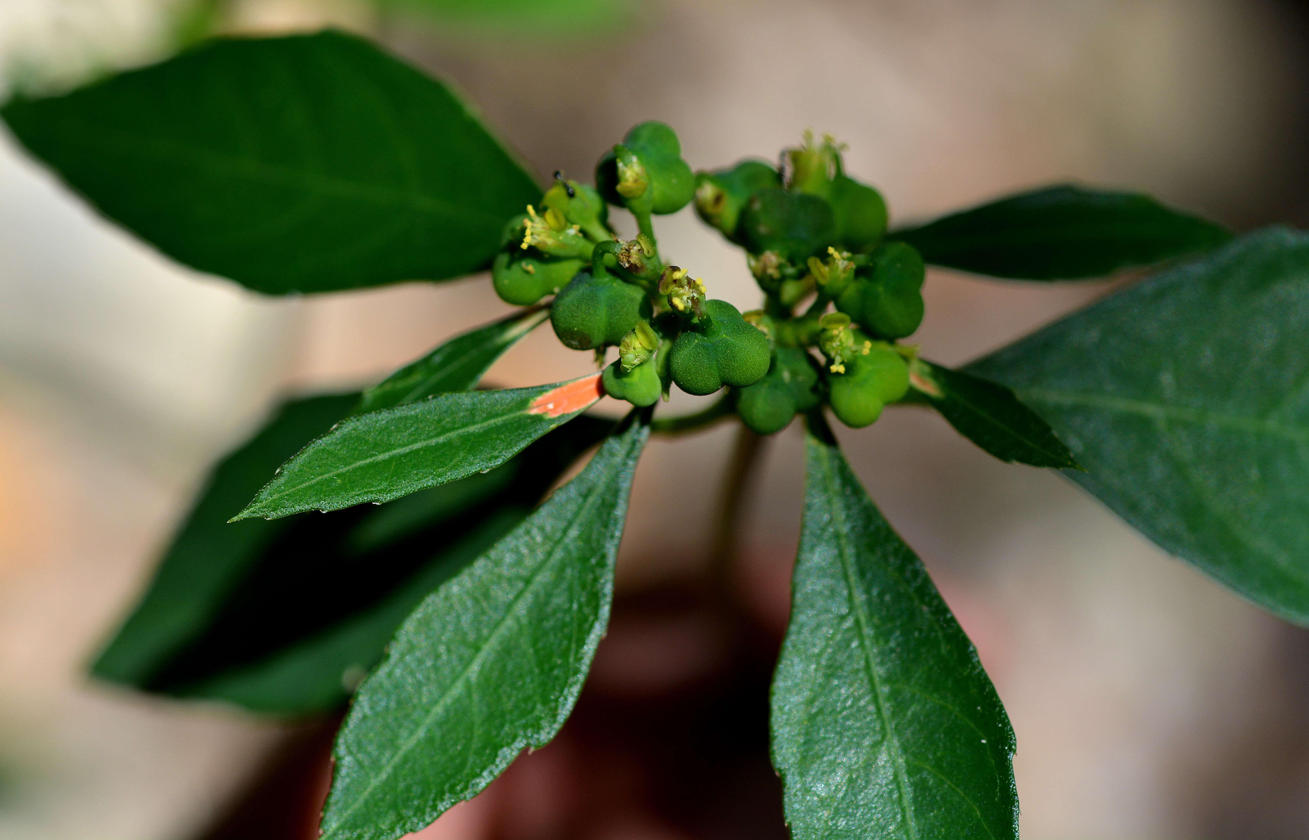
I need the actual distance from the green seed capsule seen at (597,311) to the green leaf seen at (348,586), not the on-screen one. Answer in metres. approximately 0.037 m
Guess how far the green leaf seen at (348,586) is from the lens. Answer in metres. approximately 0.093 m
